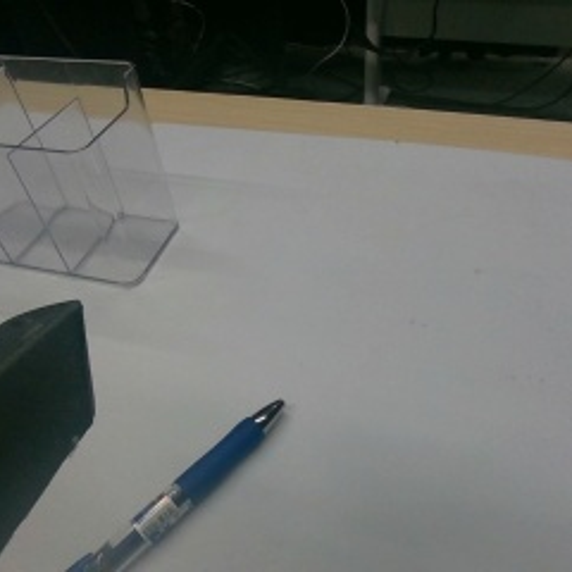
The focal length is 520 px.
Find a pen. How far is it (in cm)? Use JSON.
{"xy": [199, 480], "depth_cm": 19.6}
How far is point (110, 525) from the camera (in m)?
0.20
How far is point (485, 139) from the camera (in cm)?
40.5
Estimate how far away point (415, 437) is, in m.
0.21
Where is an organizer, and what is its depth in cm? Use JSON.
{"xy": [70, 187], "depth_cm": 24.1}
